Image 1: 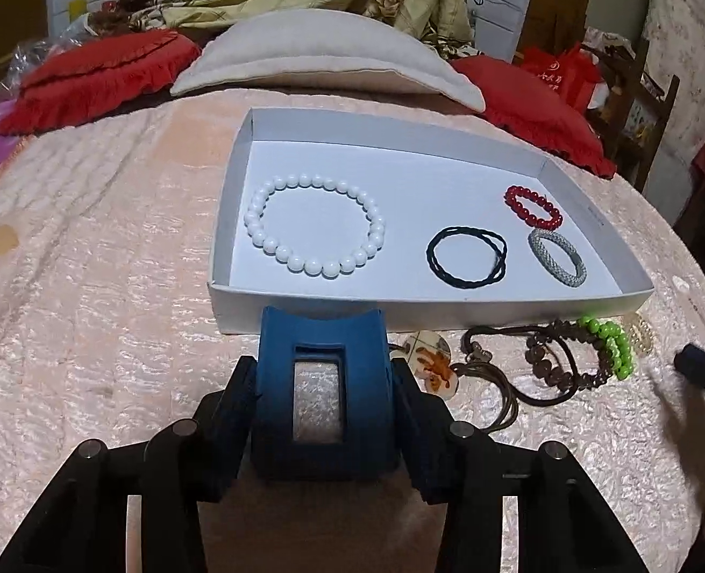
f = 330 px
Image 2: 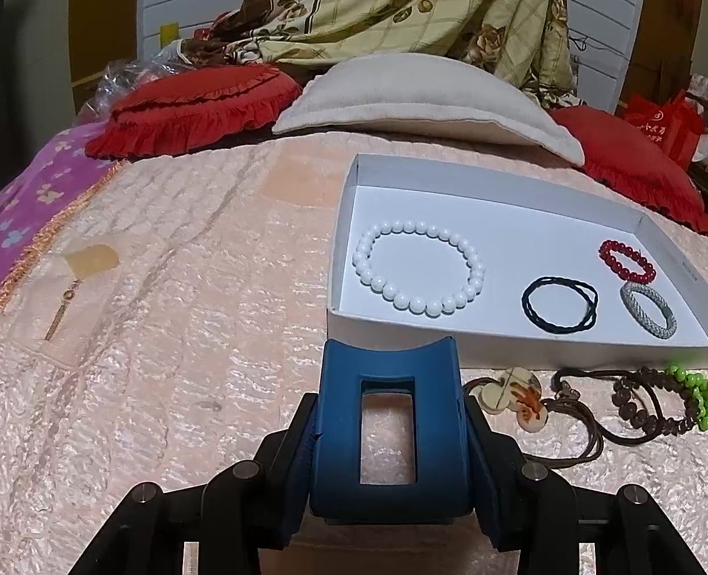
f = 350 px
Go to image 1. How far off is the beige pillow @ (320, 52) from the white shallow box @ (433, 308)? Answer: 14.8 in
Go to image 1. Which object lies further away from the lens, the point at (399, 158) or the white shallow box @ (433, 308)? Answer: the point at (399, 158)
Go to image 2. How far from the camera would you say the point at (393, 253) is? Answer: 9.6 in
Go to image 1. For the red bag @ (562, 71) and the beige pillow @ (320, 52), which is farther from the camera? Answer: the red bag
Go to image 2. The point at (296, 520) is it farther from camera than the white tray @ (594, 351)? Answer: no
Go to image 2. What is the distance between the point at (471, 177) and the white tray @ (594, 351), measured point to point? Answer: 8.3 in
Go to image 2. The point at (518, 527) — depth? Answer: 2.2 in
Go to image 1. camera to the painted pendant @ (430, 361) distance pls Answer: 5.9 in
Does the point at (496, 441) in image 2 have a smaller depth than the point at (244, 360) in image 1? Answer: yes
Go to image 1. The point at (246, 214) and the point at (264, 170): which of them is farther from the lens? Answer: the point at (264, 170)
